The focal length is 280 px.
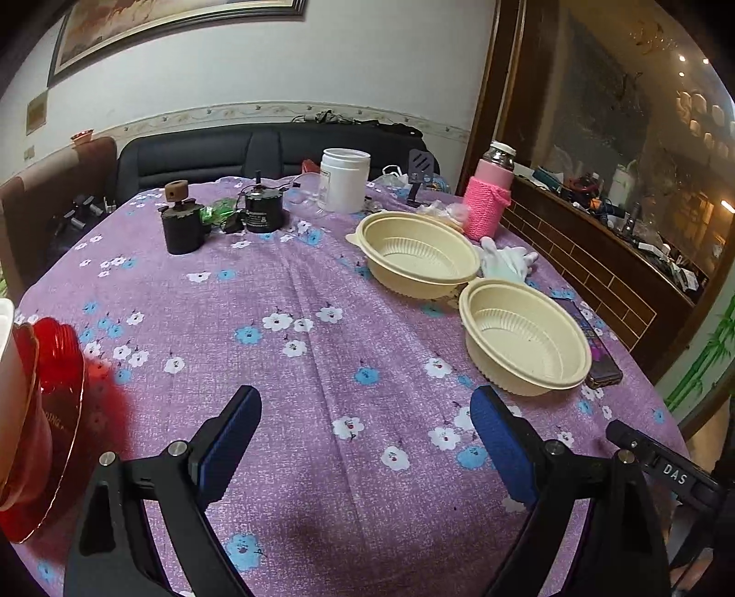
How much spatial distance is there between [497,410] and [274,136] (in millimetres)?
1505

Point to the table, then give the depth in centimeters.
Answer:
(294,294), 27.8 centimeters

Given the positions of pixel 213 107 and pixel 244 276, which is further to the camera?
pixel 213 107

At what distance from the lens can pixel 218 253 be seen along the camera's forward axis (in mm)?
320

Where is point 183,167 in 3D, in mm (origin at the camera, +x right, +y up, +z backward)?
(-920, 713, -1073)

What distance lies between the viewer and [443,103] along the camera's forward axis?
1.411 m

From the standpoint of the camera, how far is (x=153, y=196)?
0.464 metres

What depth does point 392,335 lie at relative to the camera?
23.7cm

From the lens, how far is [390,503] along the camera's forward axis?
14.1cm

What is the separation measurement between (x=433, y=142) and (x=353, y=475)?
1911 millimetres

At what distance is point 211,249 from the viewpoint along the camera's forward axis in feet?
1.065

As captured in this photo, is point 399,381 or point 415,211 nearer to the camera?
point 399,381

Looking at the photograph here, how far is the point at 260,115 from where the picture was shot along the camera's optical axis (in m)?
1.235

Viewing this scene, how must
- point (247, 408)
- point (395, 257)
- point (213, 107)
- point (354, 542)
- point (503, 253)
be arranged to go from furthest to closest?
point (213, 107), point (503, 253), point (395, 257), point (354, 542), point (247, 408)

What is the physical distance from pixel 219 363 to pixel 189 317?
0.068 m

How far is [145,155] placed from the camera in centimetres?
97.1

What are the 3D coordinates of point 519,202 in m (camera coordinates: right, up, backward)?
(0.687, 0.479, -1.072)

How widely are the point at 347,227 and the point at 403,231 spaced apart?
0.103 m
